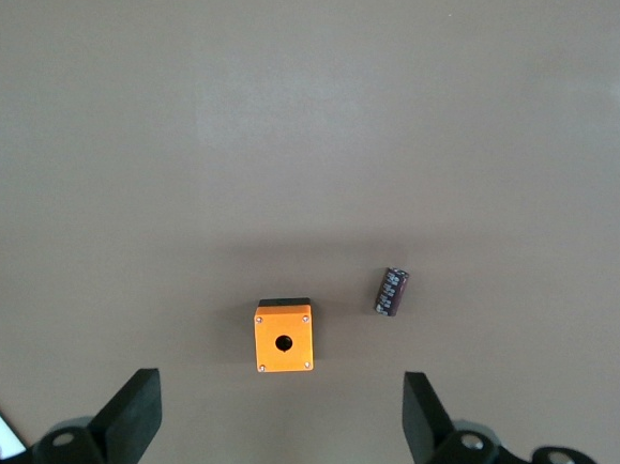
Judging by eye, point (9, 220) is 55.2 cm from the camera.
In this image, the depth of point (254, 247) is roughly 56.4 cm.
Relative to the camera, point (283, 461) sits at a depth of 61.9 cm.
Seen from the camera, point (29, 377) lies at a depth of 58.9 cm.
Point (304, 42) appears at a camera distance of 52.2 cm.
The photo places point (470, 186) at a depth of 55.5 cm.
